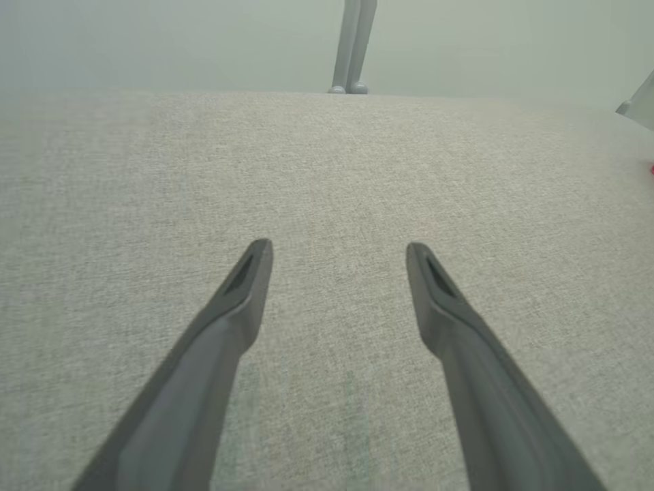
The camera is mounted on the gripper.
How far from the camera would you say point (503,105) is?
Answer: About 429mm
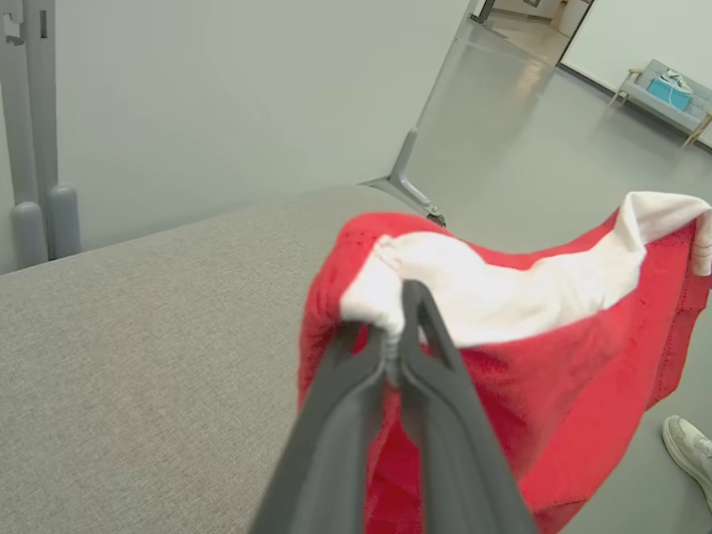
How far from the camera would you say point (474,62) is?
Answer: About 2949mm
